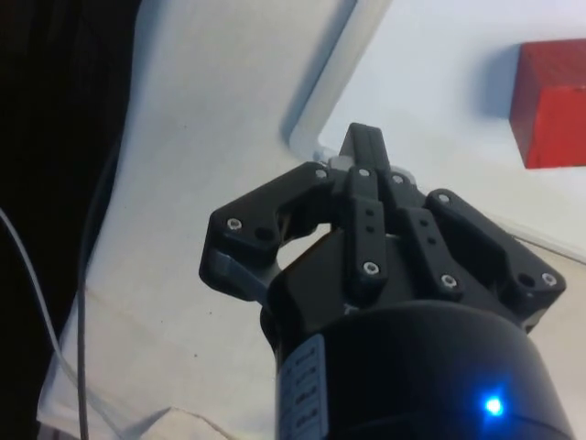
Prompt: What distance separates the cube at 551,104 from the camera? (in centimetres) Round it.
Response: 28

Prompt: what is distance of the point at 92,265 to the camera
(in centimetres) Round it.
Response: 47

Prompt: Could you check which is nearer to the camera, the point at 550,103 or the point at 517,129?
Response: point at 550,103

